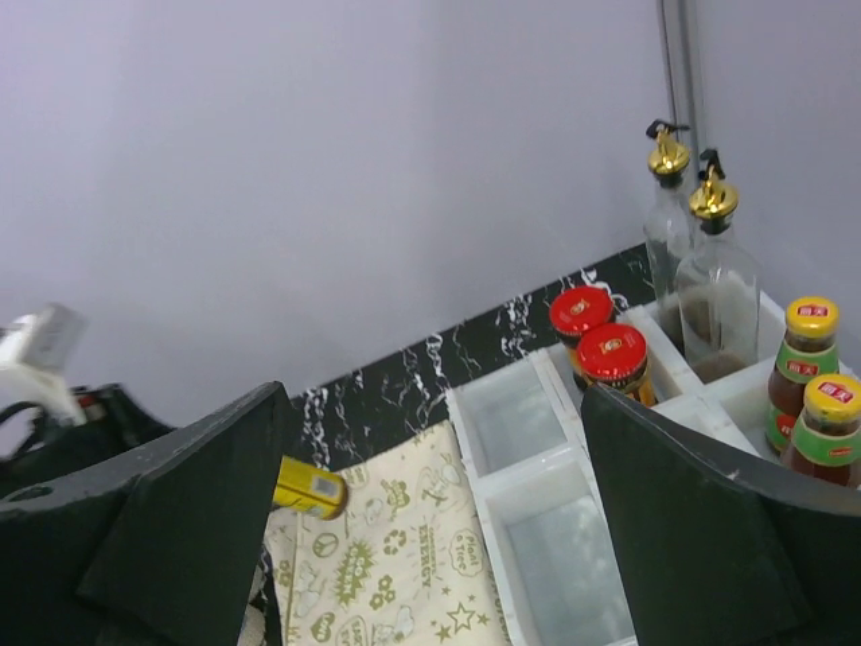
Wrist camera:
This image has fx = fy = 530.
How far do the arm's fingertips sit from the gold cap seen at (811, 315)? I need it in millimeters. around 368 mm
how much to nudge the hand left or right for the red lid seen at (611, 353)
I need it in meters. 0.171 m right
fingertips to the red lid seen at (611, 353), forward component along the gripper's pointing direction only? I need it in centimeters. around 22.7 cm
